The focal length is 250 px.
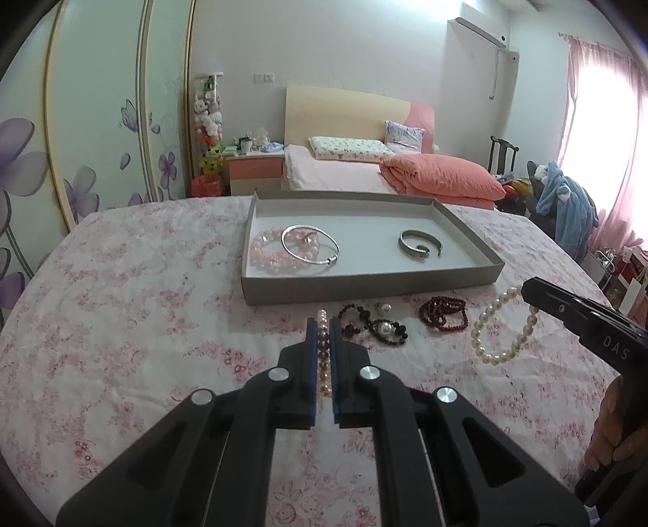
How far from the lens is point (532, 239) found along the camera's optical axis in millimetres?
435

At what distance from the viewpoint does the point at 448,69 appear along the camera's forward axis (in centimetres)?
174.9

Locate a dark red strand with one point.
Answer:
(444,312)

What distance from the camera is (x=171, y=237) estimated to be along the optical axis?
0.310 meters

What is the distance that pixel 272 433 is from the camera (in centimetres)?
5.3

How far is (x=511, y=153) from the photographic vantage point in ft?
6.546

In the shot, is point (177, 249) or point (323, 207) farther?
point (323, 207)

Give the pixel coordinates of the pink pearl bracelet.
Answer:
(322, 352)

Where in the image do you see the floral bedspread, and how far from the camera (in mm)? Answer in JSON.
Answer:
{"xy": [134, 307], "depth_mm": 204}

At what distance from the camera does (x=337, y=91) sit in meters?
1.786

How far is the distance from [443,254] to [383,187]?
3.891 feet

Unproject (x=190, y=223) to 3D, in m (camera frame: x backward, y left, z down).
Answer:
(-0.343, 0.205, -0.064)

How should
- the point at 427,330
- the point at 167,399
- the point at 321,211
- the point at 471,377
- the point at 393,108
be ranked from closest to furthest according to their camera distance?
the point at 167,399 < the point at 471,377 < the point at 427,330 < the point at 321,211 < the point at 393,108

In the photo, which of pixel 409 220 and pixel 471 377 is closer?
pixel 471 377

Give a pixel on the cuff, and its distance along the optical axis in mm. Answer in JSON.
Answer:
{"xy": [418, 246], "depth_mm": 330}

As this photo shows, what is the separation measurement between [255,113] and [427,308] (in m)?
2.200

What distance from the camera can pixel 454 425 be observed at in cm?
4.8

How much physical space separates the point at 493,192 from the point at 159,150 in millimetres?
2147

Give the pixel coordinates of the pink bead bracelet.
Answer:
[269, 256]

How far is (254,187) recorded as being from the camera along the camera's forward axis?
6.286 feet

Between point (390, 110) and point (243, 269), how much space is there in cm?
234.9

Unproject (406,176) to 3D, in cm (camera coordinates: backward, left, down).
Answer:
(-129.6, -47.4, -50.1)
